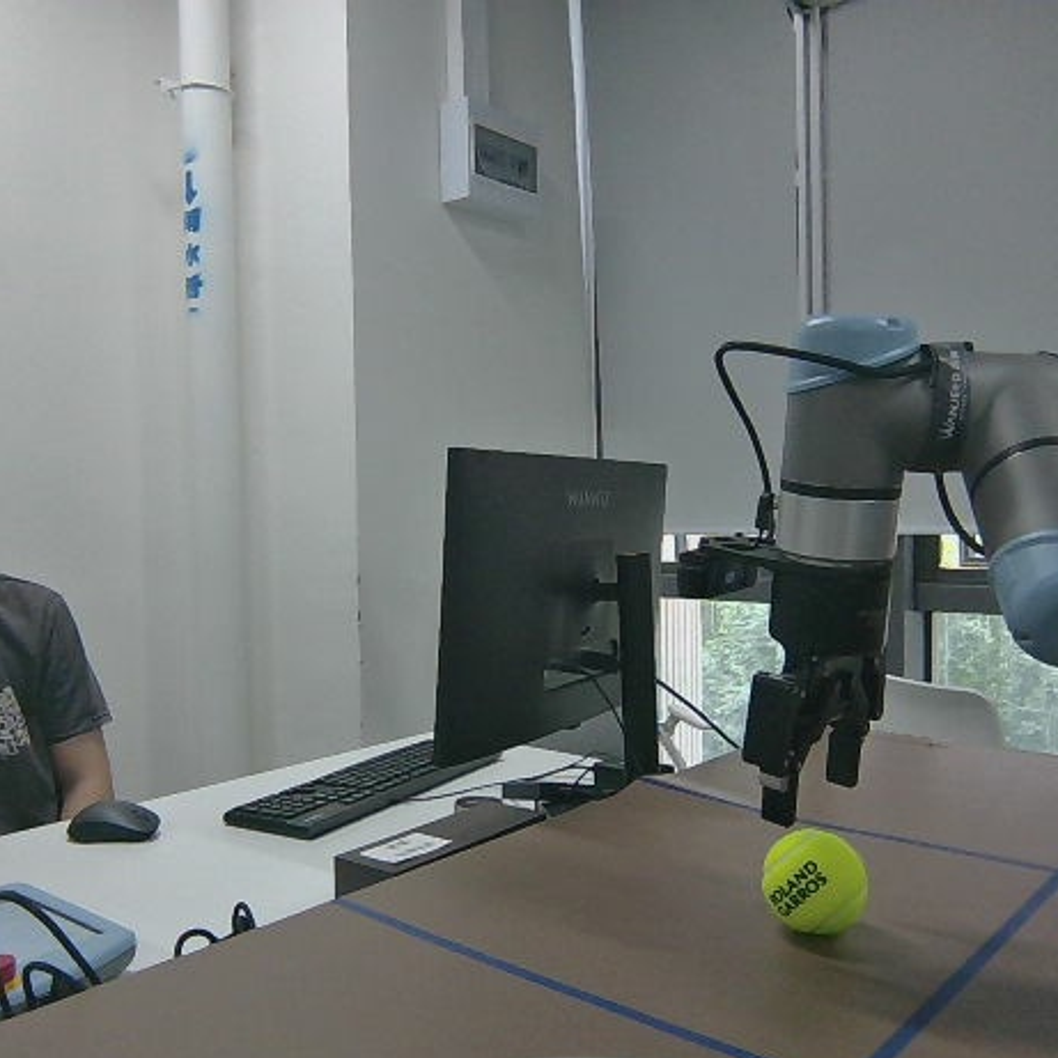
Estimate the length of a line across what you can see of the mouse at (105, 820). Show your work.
Actual size ≈ 10.1 cm
Opposite edges: (69, 822), (159, 819)
Size in pixels = sqrt((159 - 69)^2 + (822 - 819)^2) = 90 px
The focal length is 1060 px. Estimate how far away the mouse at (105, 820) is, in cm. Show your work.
Distance = focal length * actual size / size in pixels = 1060 * 10.1 / 90 = 119.0 cm
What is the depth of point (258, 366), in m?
2.560
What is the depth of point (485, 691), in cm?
109.0
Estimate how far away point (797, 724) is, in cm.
67.0
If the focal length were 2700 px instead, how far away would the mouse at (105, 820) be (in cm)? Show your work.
Distance = focal length * actual size / size in pixels = 2700 * 10.1 / 90 = 303.0 cm
